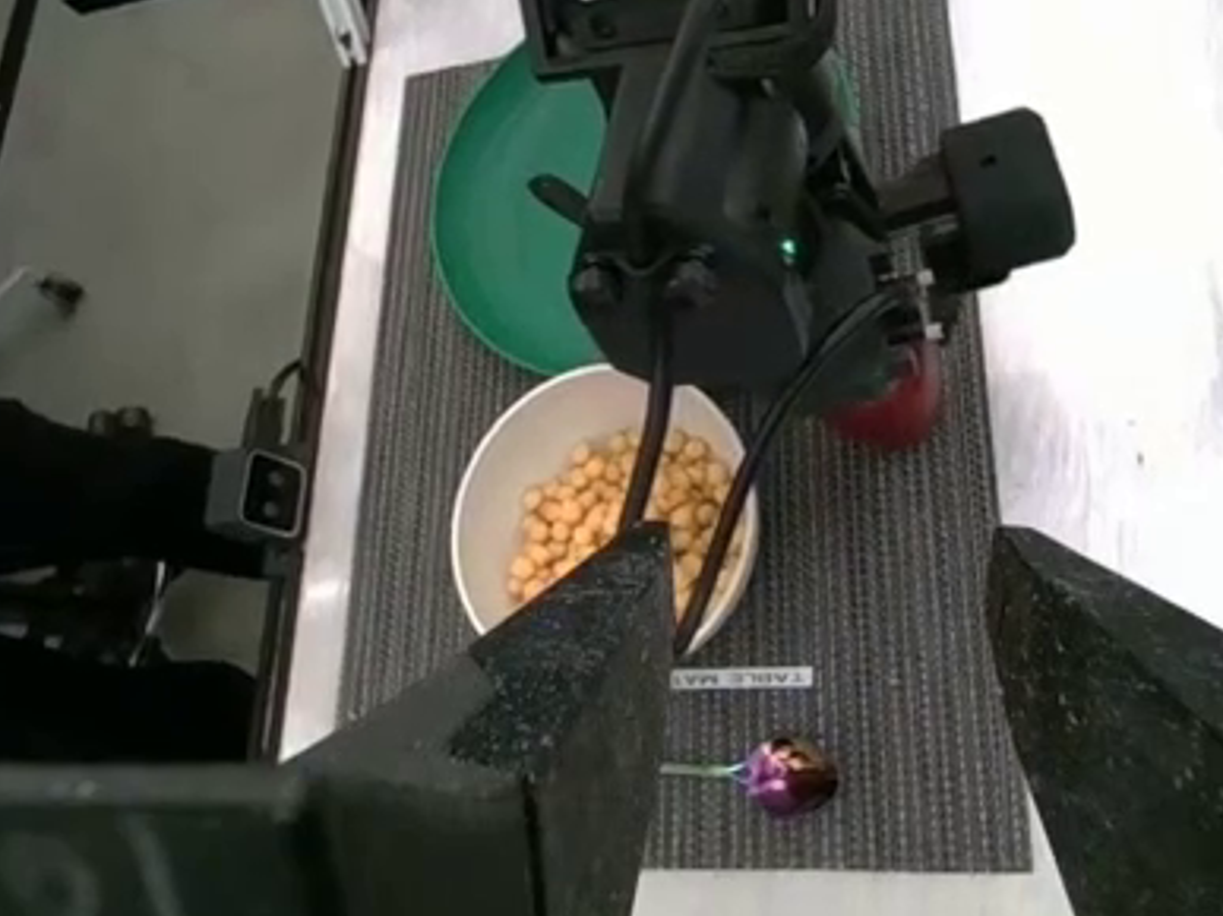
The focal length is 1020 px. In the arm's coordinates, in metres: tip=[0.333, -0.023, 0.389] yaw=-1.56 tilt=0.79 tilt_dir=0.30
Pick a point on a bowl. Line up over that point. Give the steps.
Bowl: at (583, 405)
Spot straight below the gripper: (1006, 762)
Error right in the picture: about -0.194 m
Error up in the picture: about 0.173 m
Picture right, in the arm's axes = (cos(yaw), sin(yaw)) = (cos(-1.56), sin(-1.56)) = (0.011, -1.000)
Picture up, in the arm's axes = (-sin(yaw), cos(yaw)) = (1.000, 0.011)
Move = error right * picture right + error up * picture up = -0.194 * (0.011, -1.000) + 0.173 * (1.000, 0.011) = (0.171, 0.196) m
Target = tip + move = (0.333, -0.023) + (0.171, 0.196) = (0.504, 0.173) m
Distance to move = sqrt(0.171^2 + 0.196^2) = 0.260 m
Lined up before moving (within 0.02 m)? 0.260 >= 0.02, so no
